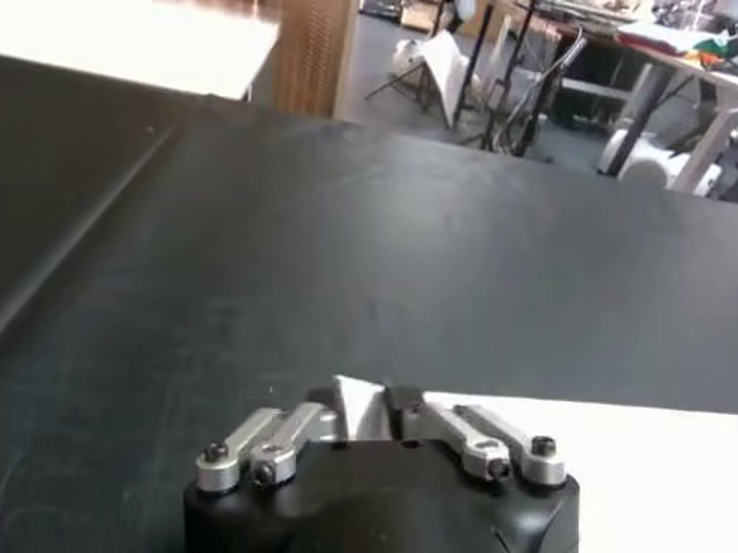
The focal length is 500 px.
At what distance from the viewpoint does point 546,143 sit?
10.581 feet

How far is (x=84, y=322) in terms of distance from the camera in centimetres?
24.2

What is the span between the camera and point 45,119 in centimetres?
40.2

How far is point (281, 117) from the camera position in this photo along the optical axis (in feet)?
1.66

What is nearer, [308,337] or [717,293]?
[308,337]

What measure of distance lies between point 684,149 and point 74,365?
10.179 feet

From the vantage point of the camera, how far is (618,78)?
11.878 feet

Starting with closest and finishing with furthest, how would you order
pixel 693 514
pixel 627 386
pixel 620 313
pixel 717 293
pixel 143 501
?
1. pixel 143 501
2. pixel 693 514
3. pixel 627 386
4. pixel 620 313
5. pixel 717 293

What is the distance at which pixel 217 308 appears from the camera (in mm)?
271

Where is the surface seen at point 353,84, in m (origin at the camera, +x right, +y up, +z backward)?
(-0.110, 1.349, -3.479)

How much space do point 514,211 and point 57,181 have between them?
36.7cm

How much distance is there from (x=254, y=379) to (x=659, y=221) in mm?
441

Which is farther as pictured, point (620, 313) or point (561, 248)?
point (561, 248)

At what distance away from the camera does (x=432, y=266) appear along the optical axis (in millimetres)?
351

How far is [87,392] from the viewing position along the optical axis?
21.1 cm

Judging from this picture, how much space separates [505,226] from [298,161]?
18.8 cm

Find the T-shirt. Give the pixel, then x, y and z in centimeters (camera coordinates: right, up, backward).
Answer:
(645, 466), at (13.6, -9.4, -24.8)

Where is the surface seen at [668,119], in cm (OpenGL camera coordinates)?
(173.5, 91.2, -293.8)
